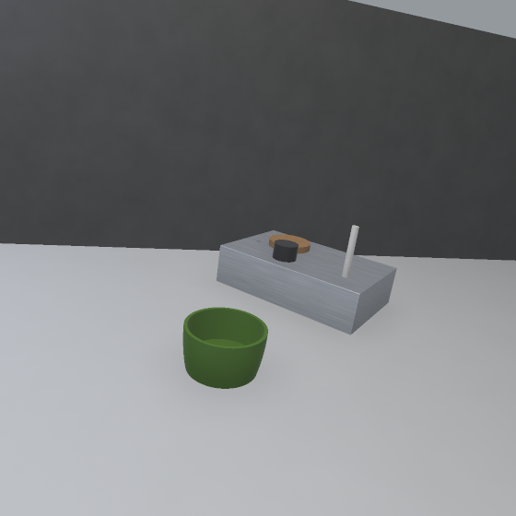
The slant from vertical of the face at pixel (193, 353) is 4°.
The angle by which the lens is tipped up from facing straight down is 71°.
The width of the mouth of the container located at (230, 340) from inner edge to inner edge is 2.3 inches.
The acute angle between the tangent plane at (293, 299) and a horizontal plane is 90°.
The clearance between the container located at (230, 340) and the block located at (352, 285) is 3.9 inches.
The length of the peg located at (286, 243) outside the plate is 0.7 inches.
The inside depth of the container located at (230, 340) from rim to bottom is 1.1 inches.
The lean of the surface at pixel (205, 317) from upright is 2°.
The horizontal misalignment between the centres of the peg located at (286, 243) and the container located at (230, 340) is 6.5 inches.
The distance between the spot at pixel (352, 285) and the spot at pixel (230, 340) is 5.4 inches.
